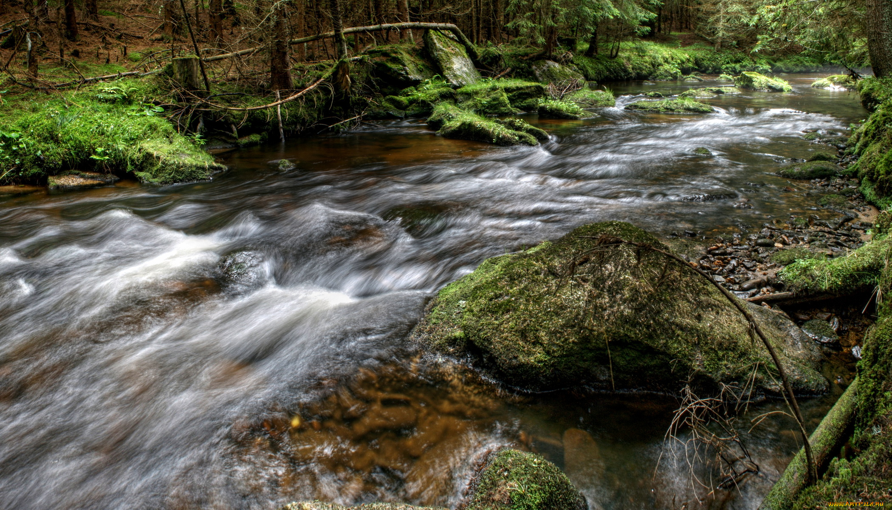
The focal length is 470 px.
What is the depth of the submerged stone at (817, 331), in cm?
378.1
